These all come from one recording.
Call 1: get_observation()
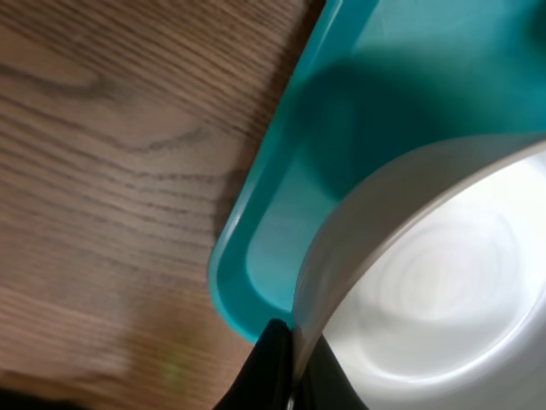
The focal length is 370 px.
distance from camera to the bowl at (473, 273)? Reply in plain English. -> From where the picture was taken, the bowl at (473, 273) is about 11.4 cm away.
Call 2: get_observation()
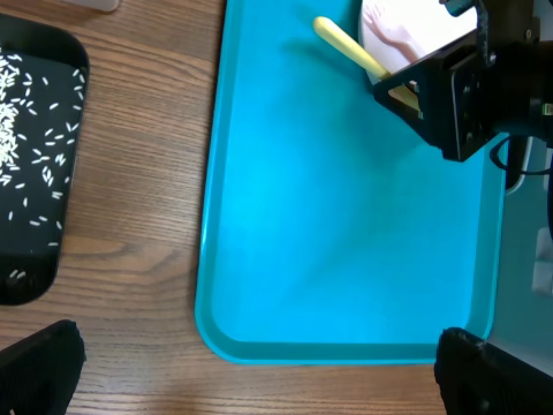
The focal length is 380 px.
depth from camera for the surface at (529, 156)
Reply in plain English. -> Relative to the camera, the surface at (529, 156) sits at a depth of 38.0 cm.
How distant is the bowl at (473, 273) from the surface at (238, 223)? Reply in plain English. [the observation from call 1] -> A straight line from the surface at (238, 223) to the bowl at (473, 273) would be 8.5 cm long.
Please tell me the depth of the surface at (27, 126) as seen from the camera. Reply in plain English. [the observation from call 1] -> The image puts the surface at (27, 126) at a depth of 14.4 cm.
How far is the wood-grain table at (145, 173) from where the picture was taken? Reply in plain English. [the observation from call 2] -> From where the picture was taken, the wood-grain table at (145, 173) is about 29.7 cm away.
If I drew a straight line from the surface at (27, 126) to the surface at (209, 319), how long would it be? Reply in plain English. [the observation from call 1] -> Measured point to point, the surface at (27, 126) and the surface at (209, 319) are 11.9 cm apart.
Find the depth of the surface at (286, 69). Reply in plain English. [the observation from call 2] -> The surface at (286, 69) lies at roughly 33.3 cm from the camera.
